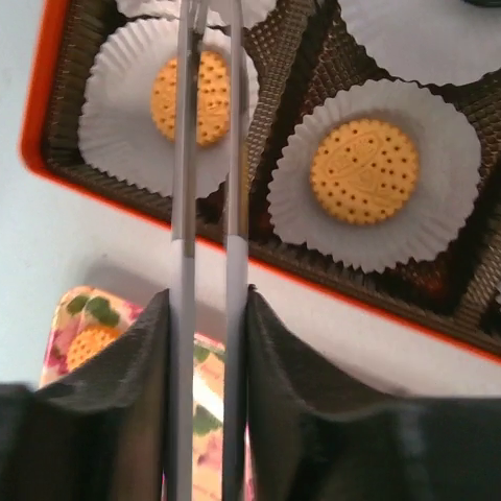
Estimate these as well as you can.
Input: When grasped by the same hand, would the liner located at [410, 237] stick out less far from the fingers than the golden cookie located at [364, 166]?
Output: no
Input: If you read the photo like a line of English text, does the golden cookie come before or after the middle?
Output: after
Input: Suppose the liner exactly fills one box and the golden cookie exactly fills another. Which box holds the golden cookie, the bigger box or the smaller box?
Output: the smaller box
